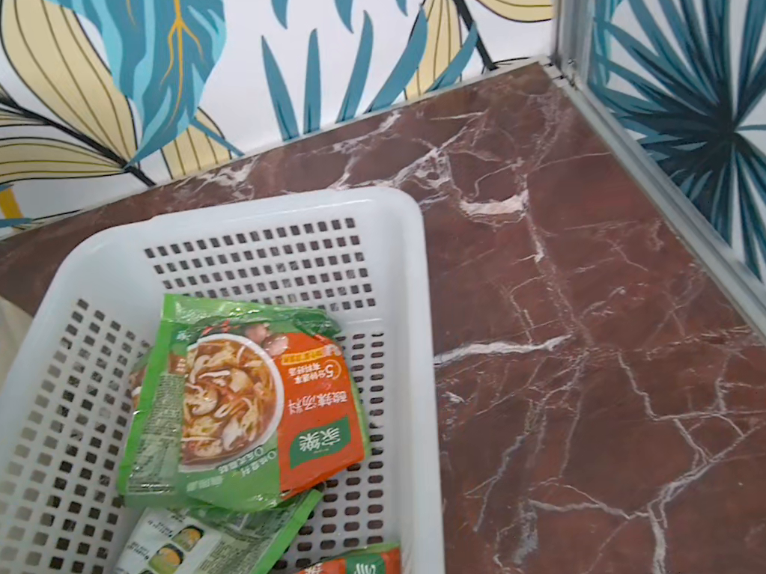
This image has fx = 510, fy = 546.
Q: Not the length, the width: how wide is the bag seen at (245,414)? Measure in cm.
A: 16.4 cm
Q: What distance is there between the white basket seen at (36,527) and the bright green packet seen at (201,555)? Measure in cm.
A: 9.4 cm
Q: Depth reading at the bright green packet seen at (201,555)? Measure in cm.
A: 32.8 cm
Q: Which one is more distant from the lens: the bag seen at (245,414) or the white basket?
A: the bag
